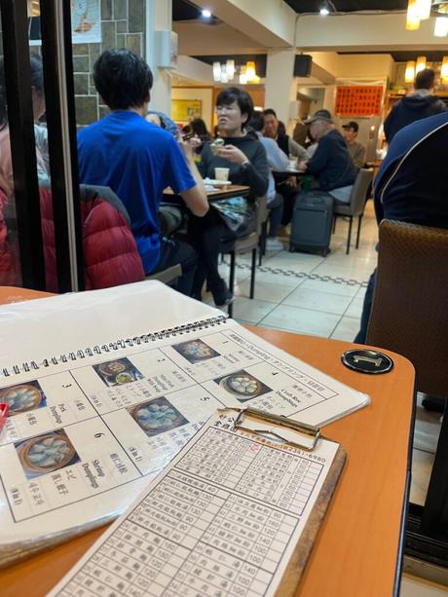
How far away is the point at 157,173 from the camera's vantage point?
1.81 metres

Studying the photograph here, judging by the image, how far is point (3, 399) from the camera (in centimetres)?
51

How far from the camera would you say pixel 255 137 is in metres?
3.34

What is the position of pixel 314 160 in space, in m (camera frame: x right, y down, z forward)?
(0.83, -1.27, 4.39)

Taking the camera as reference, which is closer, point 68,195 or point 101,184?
point 68,195

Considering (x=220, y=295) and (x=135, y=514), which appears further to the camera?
(x=220, y=295)

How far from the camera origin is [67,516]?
366 mm

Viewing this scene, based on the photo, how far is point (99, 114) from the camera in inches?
152

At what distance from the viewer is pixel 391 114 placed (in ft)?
13.5

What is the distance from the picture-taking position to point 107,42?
12.3 feet

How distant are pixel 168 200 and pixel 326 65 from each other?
786 cm

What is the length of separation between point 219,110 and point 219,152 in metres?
0.38

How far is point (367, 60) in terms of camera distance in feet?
31.2

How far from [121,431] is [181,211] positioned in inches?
81.8

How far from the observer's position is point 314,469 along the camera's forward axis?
0.42 m

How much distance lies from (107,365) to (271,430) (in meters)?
0.23

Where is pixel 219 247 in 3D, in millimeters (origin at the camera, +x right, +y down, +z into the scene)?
(-24, -281, 2643)

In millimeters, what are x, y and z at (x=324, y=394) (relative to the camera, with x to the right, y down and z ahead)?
(117, 112, 553)

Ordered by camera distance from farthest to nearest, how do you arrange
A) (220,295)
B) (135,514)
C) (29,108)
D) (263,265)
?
(263,265) > (220,295) > (29,108) > (135,514)

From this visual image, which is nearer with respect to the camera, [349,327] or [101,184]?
[101,184]

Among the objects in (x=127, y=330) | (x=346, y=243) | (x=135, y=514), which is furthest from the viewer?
(x=346, y=243)

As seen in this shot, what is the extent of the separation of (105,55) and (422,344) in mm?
1479

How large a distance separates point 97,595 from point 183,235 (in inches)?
93.4
